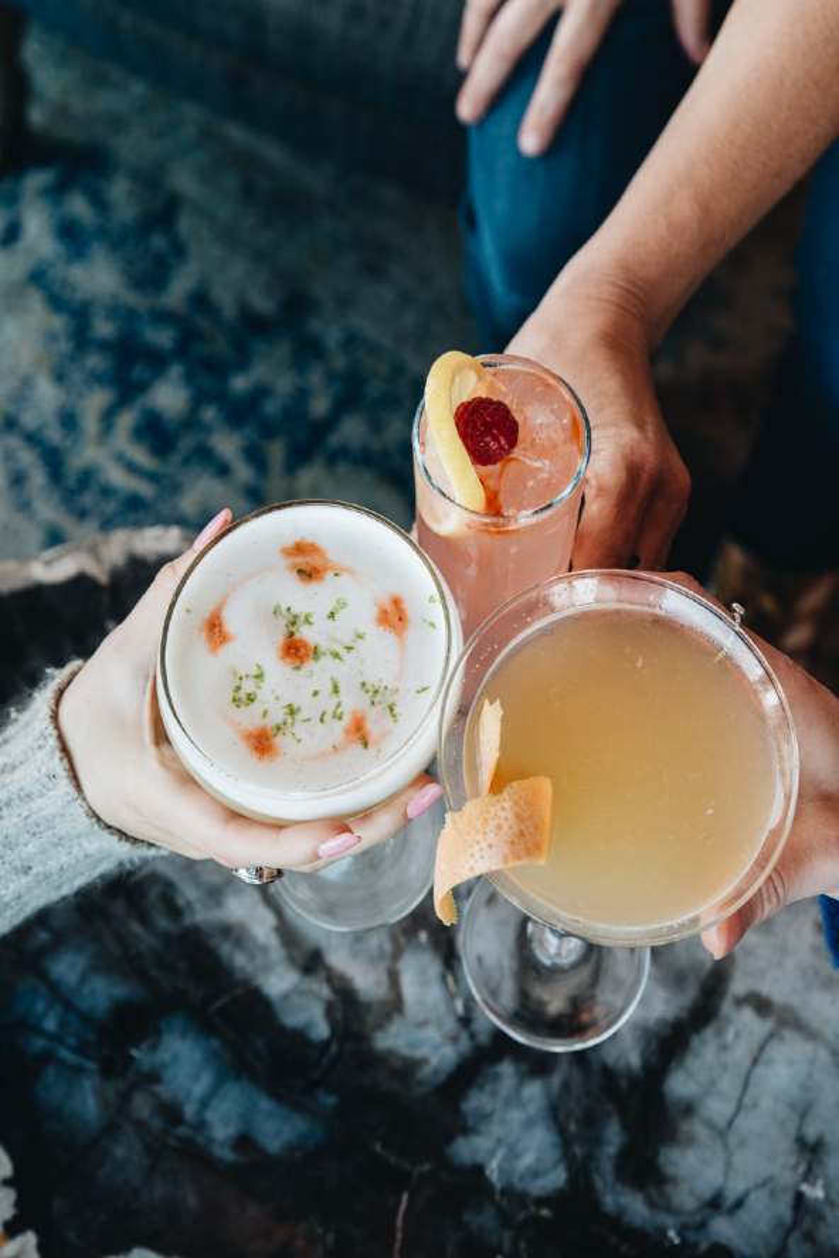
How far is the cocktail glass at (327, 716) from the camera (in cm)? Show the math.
Endpoints: (325, 499), (325, 927)
Actual size ≈ 14.3 cm
Size in the image = 927 − 499 = 428 px
Focal length ≈ 1370 px
Distance = focal length × actual size / size in the image = 1370 × 14.3 / 428 = 45.8 cm
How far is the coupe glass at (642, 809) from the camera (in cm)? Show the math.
Endpoints: (590, 570), (590, 1045)
Actual size ≈ 15.7 cm
Size in the image = 1045 − 570 = 475 px
Distance = focal length × actual size / size in the image = 1370 × 15.7 / 475 = 45.3 cm
